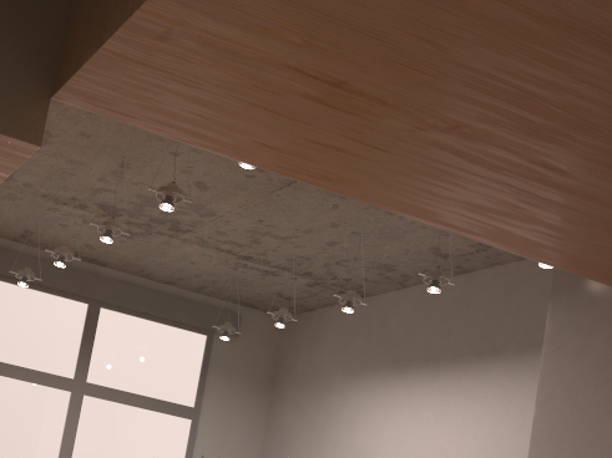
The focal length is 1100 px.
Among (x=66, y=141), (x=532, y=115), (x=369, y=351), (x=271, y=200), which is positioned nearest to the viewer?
(x=532, y=115)

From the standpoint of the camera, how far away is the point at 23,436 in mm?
7811

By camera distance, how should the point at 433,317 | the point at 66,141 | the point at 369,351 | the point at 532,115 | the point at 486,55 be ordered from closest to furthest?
the point at 486,55 → the point at 532,115 → the point at 66,141 → the point at 433,317 → the point at 369,351

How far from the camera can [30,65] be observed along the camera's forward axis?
372 centimetres

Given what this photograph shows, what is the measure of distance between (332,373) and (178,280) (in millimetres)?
1380

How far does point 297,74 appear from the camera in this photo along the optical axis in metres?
3.31

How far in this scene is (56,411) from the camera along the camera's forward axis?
314 inches

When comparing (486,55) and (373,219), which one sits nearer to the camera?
(486,55)

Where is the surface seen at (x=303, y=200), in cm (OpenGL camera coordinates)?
(-2, 15, -626)

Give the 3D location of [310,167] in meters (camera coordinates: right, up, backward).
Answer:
(0.01, 0.21, -4.01)

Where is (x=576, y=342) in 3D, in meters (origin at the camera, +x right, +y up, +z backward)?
(1.19, -0.51, -5.03)

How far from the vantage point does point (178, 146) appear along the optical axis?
18.8 feet

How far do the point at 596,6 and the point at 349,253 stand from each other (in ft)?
14.4

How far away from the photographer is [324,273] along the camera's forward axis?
25.0 feet

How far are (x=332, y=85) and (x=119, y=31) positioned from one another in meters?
0.64

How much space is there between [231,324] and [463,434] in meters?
2.03

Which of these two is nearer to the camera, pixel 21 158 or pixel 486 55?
pixel 486 55

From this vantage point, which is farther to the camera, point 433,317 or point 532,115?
point 433,317

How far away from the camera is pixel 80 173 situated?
6361 mm

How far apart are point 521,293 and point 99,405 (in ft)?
10.9

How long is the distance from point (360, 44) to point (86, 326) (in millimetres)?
5568

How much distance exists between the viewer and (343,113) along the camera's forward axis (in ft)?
11.6

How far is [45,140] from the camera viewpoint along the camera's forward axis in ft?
19.4
